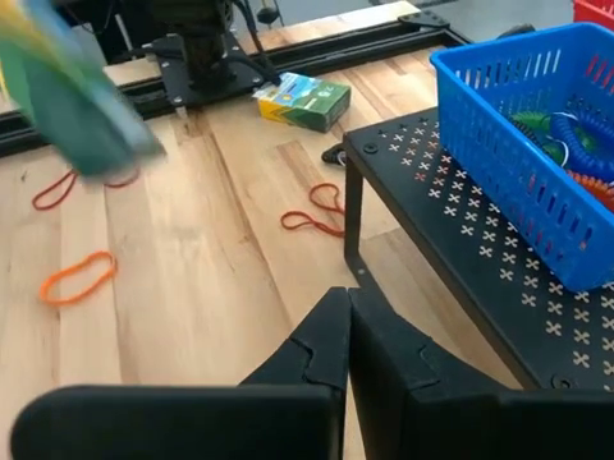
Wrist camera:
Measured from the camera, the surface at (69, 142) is 16.2 centimetres away.
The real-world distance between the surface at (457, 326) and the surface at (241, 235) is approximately 21.5 centimetres.
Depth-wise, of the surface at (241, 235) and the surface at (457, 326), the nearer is the surface at (457, 326).
